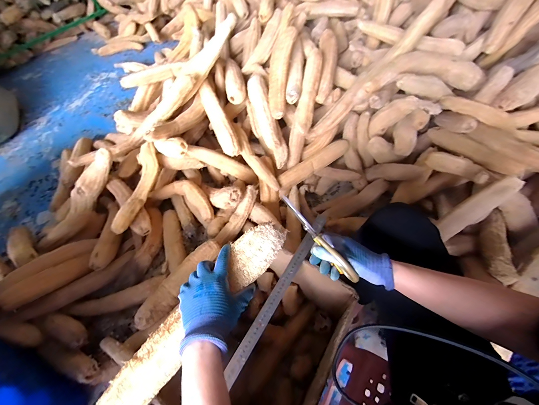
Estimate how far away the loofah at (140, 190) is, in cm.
90.7
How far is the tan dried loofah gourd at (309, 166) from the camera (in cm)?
97.1
